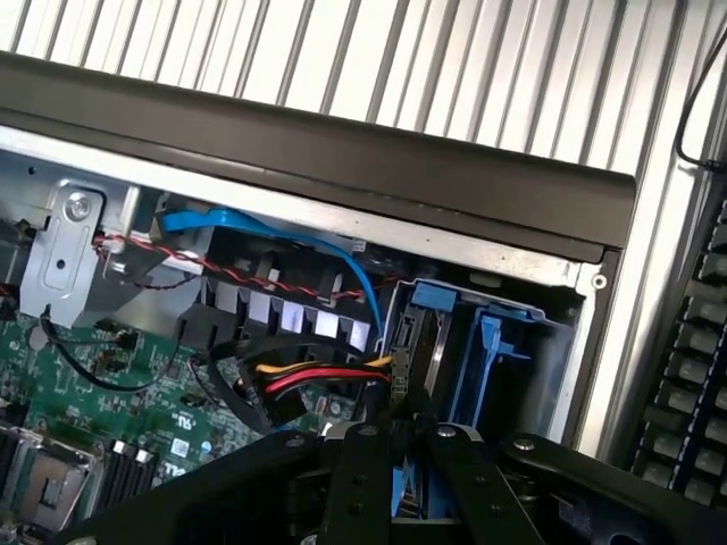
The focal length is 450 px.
(1) Need to know the nearer one: the disk at (412, 346) or the spot at pixel (261, 28). Answer in a sentence.
Solution: Looking at the disk at (412, 346) and the spot at pixel (261, 28), the camera sits closer to the disk at (412, 346).
(2) Need to know the nearer one: the spot at pixel (594, 318) or the spot at pixel (646, 151). Answer in a sentence.
Solution: Looking at the spot at pixel (594, 318) and the spot at pixel (646, 151), the camera sits closer to the spot at pixel (594, 318).
(3) Need to know the nearer one: the spot at pixel (666, 186) or the spot at pixel (290, 208). Answer in a sentence.
Solution: Looking at the spot at pixel (666, 186) and the spot at pixel (290, 208), the camera sits closer to the spot at pixel (290, 208).
(4) Need to know the nearer one: the spot at pixel (125, 491) or the spot at pixel (295, 217). Answer in a sentence.
Solution: Looking at the spot at pixel (125, 491) and the spot at pixel (295, 217), the camera sits closer to the spot at pixel (295, 217).
(5) How much is the distance from the spot at pixel (125, 491) to the spot at pixel (261, 28)? No need to be exact. Answer in a sentence.
Solution: distance from the spot at pixel (125, 491) to the spot at pixel (261, 28) is roughly 16 in
